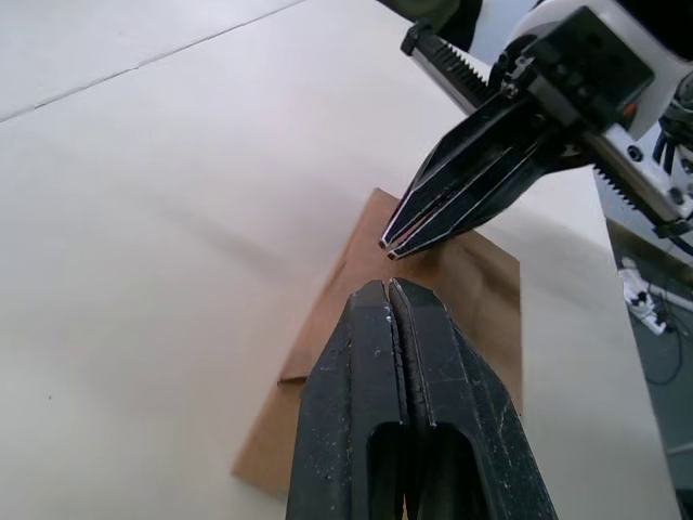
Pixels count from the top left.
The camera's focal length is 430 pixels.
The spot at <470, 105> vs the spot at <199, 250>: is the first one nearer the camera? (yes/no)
yes
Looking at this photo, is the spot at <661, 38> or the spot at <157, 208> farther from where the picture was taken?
The spot at <157, 208> is more distant.
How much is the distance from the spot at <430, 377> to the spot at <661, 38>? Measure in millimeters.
It's about 152 millimeters.
